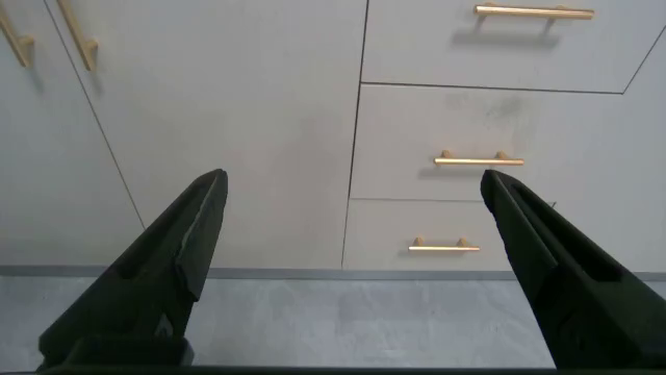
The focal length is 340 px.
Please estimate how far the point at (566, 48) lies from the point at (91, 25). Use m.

Around 0.680 meters.

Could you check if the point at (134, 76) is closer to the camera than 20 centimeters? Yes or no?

no

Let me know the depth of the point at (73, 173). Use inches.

23.8 inches, roughly.

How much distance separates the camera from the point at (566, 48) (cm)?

Estimated at 51.4 centimeters.

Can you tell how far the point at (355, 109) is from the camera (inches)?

The camera is 22.4 inches from the point at (355, 109).

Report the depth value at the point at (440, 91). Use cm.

Approximately 55.3 centimeters.

